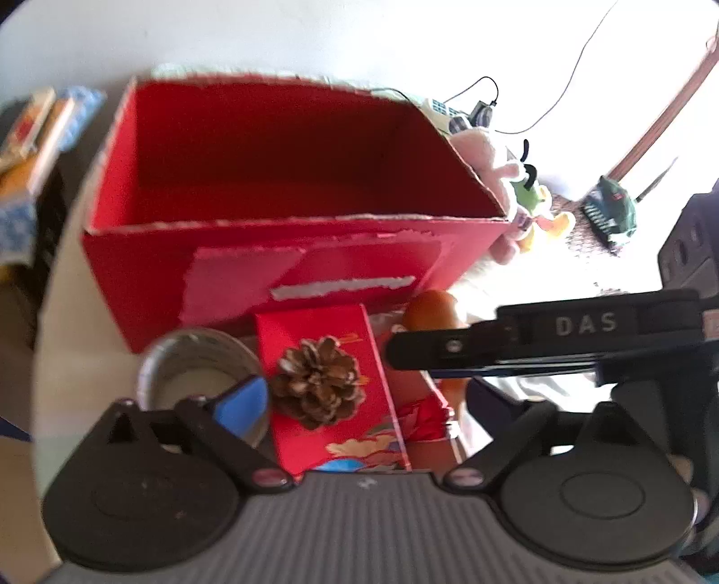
Of pixel (x=263, y=136) and the red packet located at (x=313, y=449), the one nearer the lens is the red packet located at (x=313, y=449).
Going straight from the red packet located at (x=313, y=449) to pixel (x=157, y=283) covers 14.4 cm.
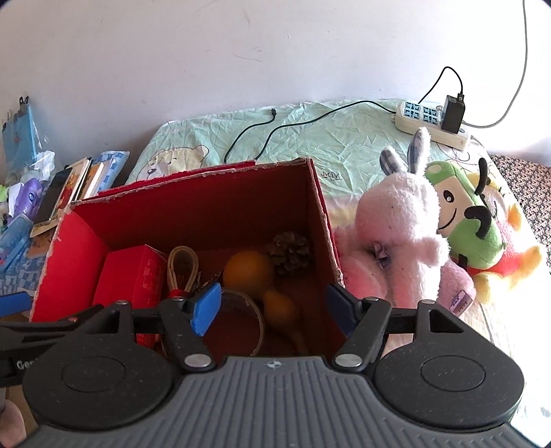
Of the bed located at (x=344, y=138) and the pink plush rabbit located at (x=399, y=224), the one nearer the lens is the pink plush rabbit.
Going straight from the bed located at (x=344, y=138) to pixel (x=236, y=328) covers 38.2 cm.
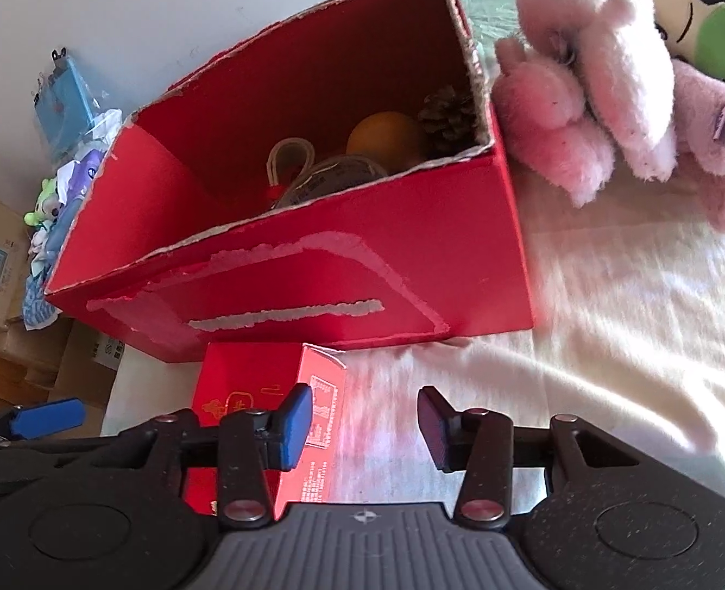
Of the white cloth located at (x=639, y=333) and the small red box located at (x=246, y=377), the one nearer the lens is the white cloth.
Going straight from the small red box located at (x=246, y=377) to the white cloth located at (x=639, y=333) covers 21.3 cm.
